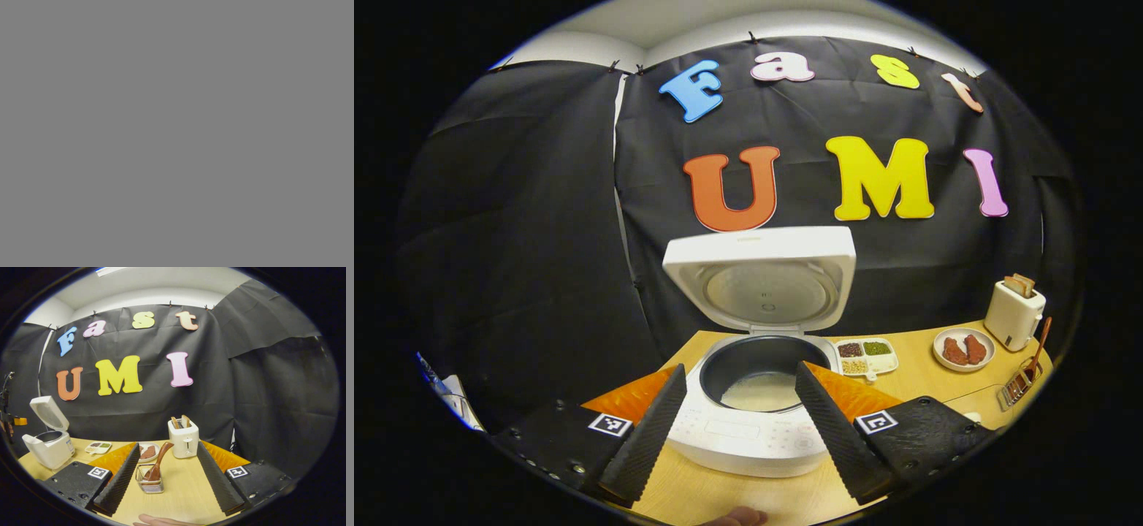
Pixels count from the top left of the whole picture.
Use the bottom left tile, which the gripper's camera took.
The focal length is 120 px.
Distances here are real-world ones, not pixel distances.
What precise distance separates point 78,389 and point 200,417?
0.989 m

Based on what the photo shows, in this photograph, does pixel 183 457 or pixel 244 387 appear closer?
pixel 183 457

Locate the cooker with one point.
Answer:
[51,448]

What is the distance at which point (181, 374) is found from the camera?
0.826m

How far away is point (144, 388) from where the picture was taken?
801 mm

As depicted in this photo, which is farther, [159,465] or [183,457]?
[183,457]

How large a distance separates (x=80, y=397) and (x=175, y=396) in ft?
2.419

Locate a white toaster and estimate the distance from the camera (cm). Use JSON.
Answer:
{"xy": [183, 441], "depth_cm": 44.8}

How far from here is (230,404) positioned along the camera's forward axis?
86.7cm

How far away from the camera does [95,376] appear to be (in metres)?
0.728

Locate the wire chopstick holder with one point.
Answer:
(150, 480)

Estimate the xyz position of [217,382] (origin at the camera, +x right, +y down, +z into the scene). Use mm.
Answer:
(352, -127, 860)

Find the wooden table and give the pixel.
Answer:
(183,490)

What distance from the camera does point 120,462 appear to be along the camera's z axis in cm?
8.6

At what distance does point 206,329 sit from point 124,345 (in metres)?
0.728

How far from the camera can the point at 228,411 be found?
87.0 cm

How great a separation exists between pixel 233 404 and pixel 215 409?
17.2cm

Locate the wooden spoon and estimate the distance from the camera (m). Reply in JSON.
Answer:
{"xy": [158, 461], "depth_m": 0.308}

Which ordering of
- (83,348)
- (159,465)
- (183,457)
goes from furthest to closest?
(83,348) > (183,457) > (159,465)

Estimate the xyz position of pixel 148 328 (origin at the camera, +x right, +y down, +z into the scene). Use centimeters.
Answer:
(-19.3, -64.8, 80.6)

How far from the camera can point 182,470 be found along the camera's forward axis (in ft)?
1.239

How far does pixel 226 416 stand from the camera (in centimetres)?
86.9
